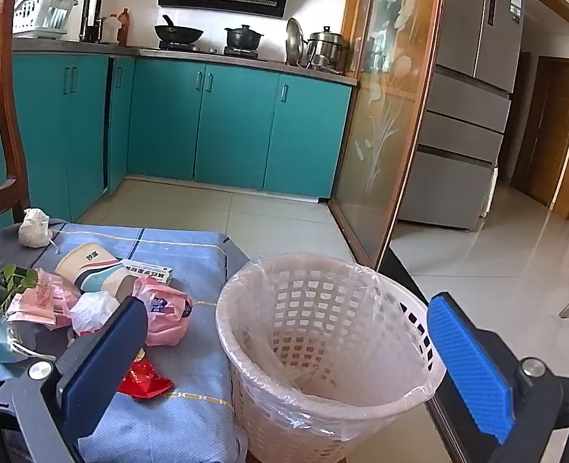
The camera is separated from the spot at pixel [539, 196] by 358 cm.
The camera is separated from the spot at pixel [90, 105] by 122 cm.
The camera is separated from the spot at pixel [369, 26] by 166 cm.
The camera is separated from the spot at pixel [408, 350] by 42 cm.
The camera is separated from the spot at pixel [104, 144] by 147 cm.
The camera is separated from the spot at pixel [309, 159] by 198 cm.
